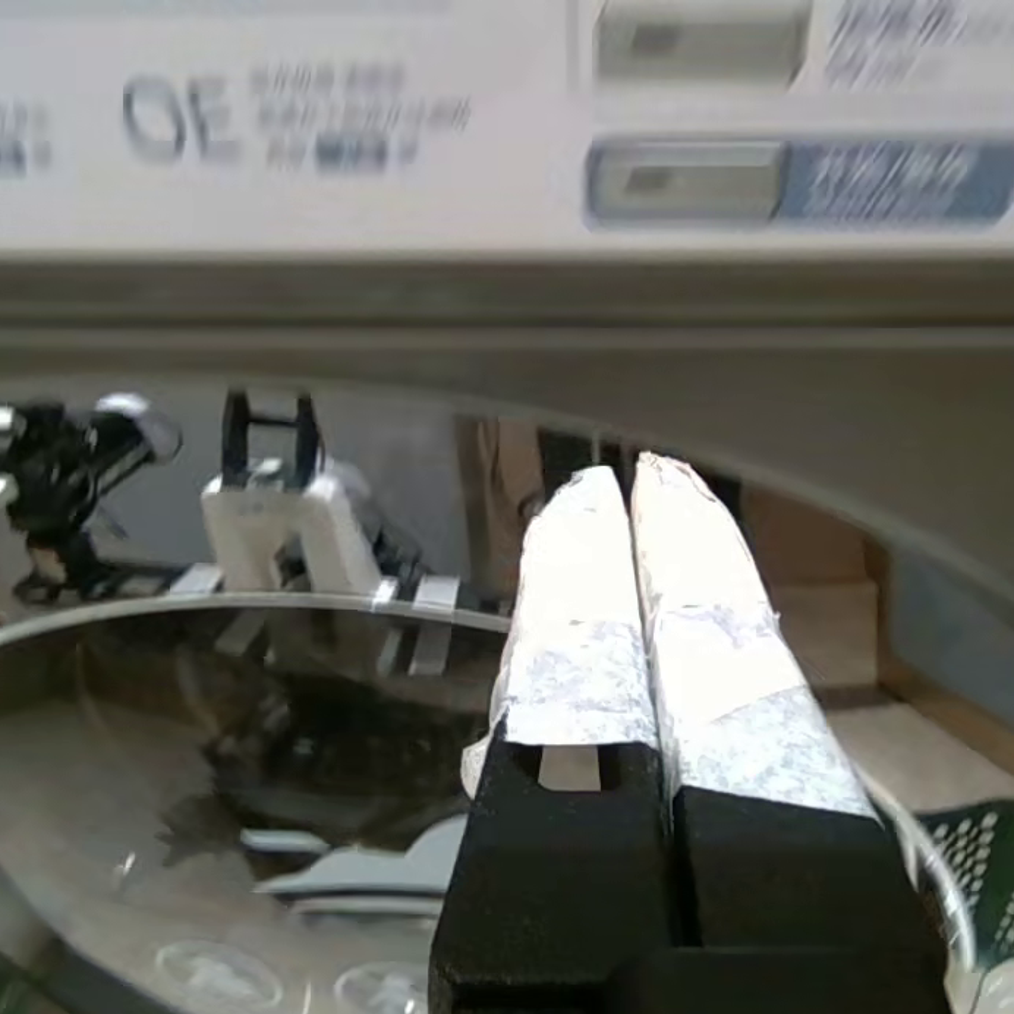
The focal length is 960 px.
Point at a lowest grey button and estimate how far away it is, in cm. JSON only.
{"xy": [658, 180], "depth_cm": 15.3}
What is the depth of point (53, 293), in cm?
17.1
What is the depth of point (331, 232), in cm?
16.1
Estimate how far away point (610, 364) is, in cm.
17.5
